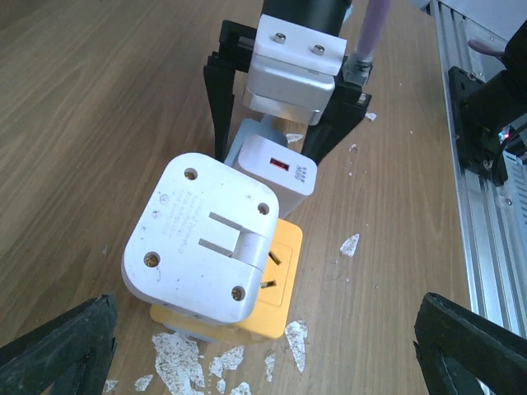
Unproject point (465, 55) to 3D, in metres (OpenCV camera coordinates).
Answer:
(0.349, -0.250, 0.550)

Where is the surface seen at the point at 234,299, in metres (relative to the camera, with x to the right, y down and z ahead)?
(-0.011, 0.039, 0.126)

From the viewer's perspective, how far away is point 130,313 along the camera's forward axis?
0.663 feet

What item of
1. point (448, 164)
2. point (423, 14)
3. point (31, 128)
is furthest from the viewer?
point (423, 14)

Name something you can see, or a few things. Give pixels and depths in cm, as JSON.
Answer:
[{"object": "yellow block", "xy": [276, 271], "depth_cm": 15.5}]

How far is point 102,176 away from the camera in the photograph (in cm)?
23.5

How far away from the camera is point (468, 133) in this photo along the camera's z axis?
425 mm

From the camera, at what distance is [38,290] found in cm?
19.0

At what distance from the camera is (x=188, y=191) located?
134 millimetres

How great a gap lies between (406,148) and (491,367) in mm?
351

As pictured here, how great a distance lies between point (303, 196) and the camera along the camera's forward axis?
0.194m

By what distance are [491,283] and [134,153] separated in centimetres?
36.5

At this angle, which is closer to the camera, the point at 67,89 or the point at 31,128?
the point at 31,128

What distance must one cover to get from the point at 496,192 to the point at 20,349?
0.485 m

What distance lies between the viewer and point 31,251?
198 mm

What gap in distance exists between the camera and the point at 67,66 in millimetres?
264

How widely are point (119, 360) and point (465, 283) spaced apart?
313 millimetres

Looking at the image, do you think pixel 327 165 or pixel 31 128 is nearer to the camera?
pixel 31 128
